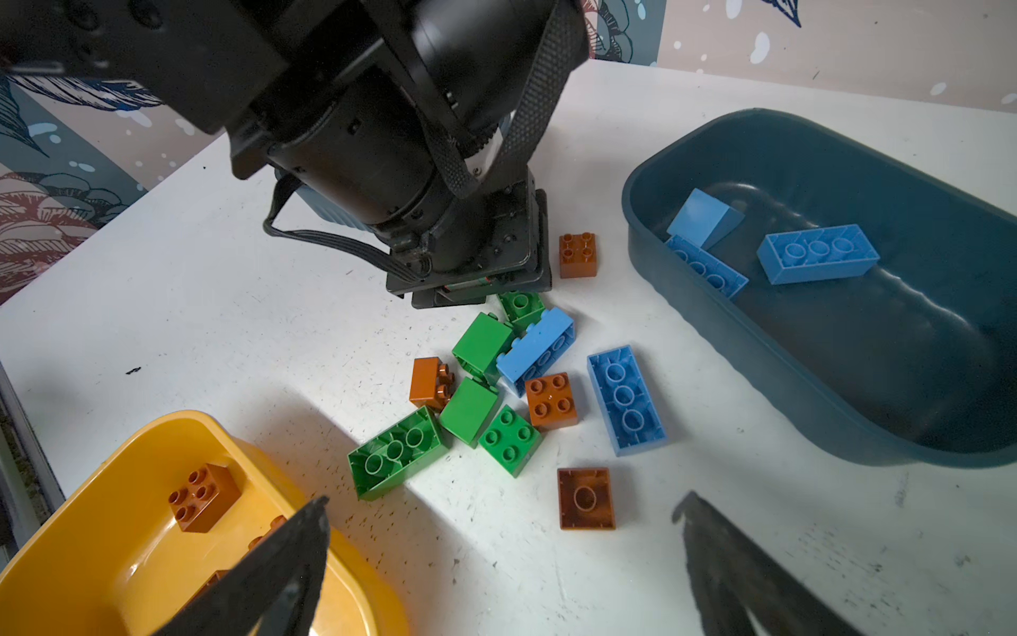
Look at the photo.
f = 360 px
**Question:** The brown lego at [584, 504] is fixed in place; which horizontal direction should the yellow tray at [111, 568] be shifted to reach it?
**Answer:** right

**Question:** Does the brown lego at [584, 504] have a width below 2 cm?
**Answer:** nope

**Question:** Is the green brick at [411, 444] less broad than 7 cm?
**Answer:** yep

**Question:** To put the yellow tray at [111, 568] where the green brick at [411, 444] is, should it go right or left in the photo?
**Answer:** right

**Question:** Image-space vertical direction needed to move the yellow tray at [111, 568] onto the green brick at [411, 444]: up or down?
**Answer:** up

